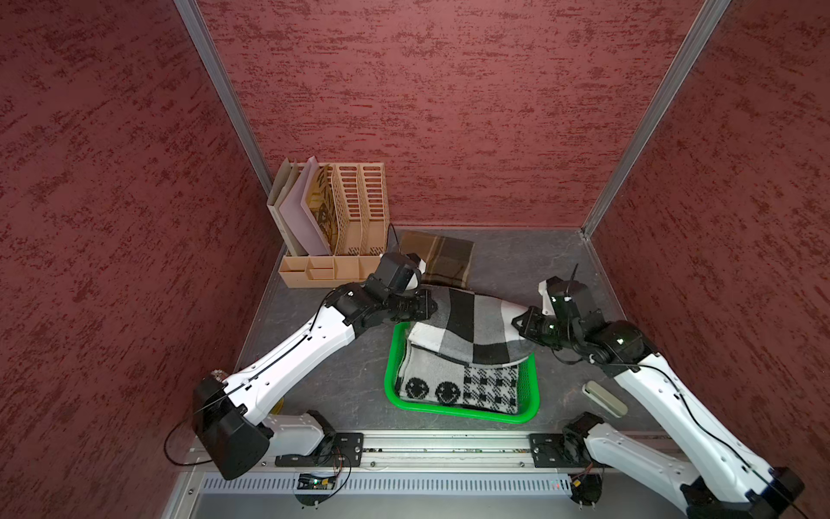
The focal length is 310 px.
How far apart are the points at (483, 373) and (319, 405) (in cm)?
43.9
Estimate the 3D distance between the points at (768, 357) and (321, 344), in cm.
84.6
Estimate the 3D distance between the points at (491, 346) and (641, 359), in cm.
30.7
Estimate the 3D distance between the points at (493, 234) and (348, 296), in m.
0.82
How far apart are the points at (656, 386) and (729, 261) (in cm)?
46.0
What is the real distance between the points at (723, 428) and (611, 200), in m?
0.87
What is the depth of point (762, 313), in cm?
62.6
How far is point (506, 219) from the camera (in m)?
1.25
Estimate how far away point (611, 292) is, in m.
1.12
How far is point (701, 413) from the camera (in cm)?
42.6
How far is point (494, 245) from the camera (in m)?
1.19
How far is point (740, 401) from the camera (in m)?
0.67
